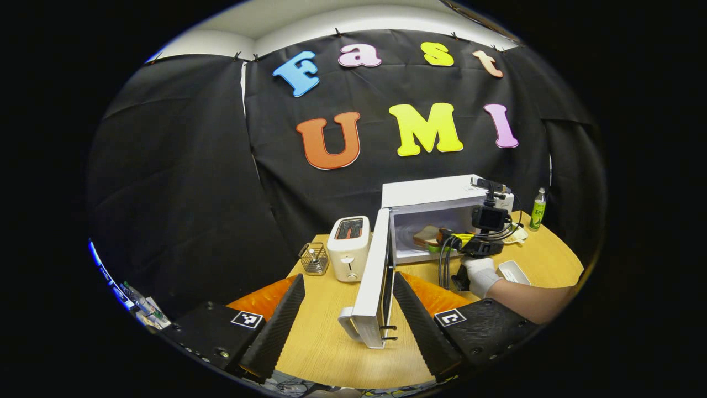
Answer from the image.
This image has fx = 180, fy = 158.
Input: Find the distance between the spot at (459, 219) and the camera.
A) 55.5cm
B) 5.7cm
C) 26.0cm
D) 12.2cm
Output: A) 55.5cm
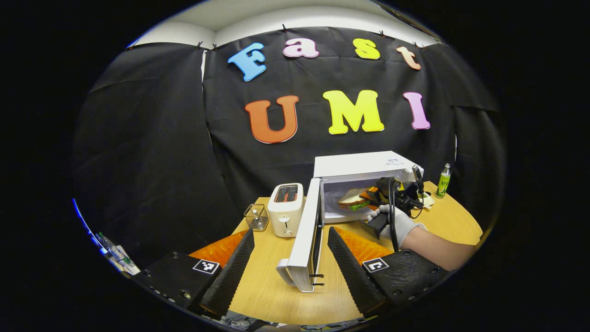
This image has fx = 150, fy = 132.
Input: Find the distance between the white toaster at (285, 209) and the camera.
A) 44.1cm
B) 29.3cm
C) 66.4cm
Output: A) 44.1cm
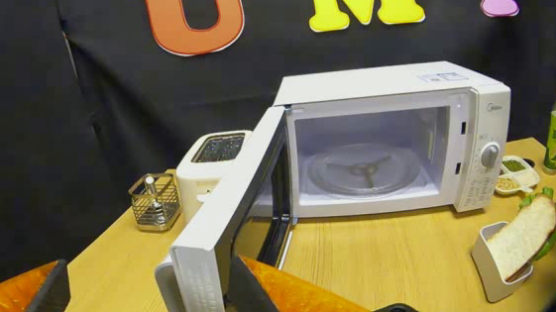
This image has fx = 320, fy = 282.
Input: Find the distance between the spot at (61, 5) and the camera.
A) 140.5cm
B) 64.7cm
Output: B) 64.7cm
